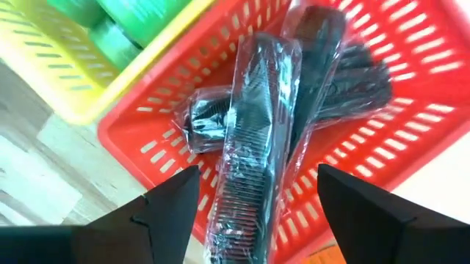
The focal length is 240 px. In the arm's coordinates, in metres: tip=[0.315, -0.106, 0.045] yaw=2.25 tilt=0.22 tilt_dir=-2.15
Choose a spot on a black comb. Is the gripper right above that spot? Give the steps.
Black comb: pixel (263, 96)
Where the gripper would land: (263, 174)
Offset right in the image: about -0.001 m
Offset up in the image: about 0.035 m
Image right, in the arm's axes = (cos(yaw), sin(yaw)) = (cos(2.25), sin(2.25)) = (-0.628, 0.778)
Image up, in the arm's axes = (-sin(yaw), cos(yaw)) = (-0.778, -0.628)
Move = offset right * image right + offset up * image up = -0.001 * (-0.628, 0.778) + 0.035 * (-0.778, -0.628) = (-0.027, -0.023) m
New position = tip + move = (0.315, -0.106) + (-0.027, -0.023) = (0.288, -0.129) m
Distance to move = sqrt((-0.027)^2 + (-0.023)^2) = 0.035 m
Lined up (within 0.02 m)? 0.035 >= 0.02, so no
